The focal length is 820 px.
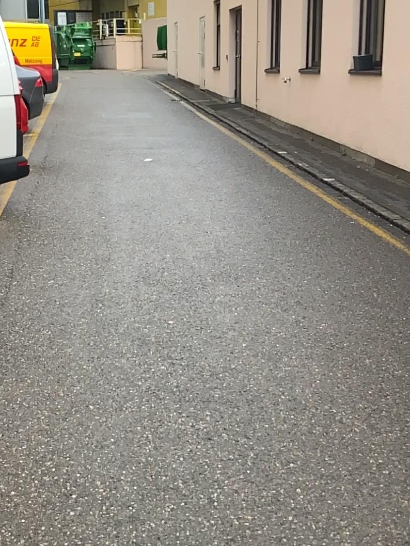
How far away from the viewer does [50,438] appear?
3255mm

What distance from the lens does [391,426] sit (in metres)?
3.48

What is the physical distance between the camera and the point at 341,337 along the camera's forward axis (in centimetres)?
449

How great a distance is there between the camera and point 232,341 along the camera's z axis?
4343 millimetres

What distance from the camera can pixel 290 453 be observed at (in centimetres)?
322

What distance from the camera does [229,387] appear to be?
3.78 m

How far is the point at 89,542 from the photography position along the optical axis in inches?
103

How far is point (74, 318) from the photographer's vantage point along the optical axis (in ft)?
14.9
